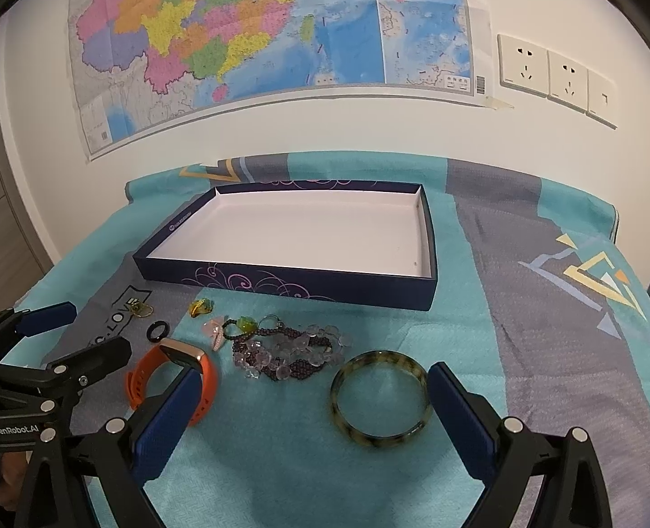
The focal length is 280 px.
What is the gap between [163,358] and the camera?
16.8 cm

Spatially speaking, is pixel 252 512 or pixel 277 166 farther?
pixel 277 166

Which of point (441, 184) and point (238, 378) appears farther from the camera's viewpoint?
point (441, 184)

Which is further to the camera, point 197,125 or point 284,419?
point 197,125

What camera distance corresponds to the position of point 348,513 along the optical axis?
0.092 metres

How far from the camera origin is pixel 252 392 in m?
0.155

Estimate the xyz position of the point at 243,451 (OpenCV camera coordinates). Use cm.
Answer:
(-4.5, 10.3, 12.2)

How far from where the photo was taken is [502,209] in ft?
1.177

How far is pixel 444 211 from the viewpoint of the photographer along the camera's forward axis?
315 mm

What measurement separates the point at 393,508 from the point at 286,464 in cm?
6.1

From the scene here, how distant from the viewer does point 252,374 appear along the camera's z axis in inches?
6.39

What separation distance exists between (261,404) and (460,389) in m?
0.116

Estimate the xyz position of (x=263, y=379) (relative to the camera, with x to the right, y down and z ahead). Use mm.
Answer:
(-39, 73, 162)

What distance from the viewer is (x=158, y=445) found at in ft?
0.191

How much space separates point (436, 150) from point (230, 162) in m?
0.349

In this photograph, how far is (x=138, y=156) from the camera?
501 millimetres

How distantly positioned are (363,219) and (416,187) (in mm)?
81

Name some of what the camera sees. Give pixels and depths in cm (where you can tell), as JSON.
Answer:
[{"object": "mottled bangle", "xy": [379, 398]}, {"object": "yellow-green charm", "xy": [201, 307], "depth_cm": 21.0}, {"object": "bead necklace", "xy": [289, 351]}, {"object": "empty dark blue box", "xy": [293, 286], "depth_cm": 21.1}, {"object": "orange watch", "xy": [209, 380], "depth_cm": 14.9}, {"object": "black ring", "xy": [159, 330]}]
